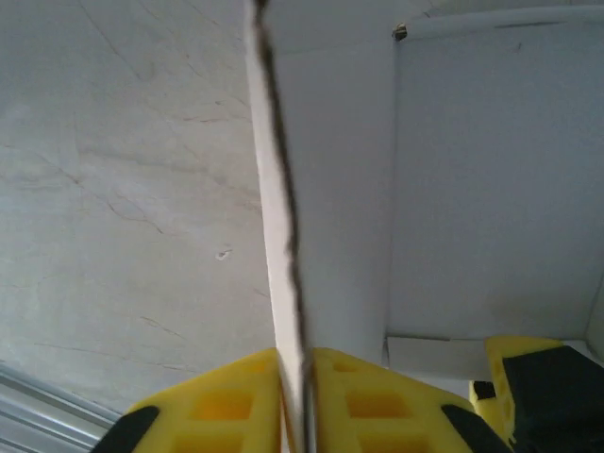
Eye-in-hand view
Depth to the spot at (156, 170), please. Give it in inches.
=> Approx. 7.8 inches.
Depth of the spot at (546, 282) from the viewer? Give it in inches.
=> Approx. 9.1 inches.
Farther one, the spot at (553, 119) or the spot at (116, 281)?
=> The spot at (116, 281).
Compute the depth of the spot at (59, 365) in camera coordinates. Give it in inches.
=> Approx. 10.1 inches.
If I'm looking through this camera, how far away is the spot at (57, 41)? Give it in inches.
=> Approx. 6.7 inches.
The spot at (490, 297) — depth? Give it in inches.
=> Approx. 9.4 inches.
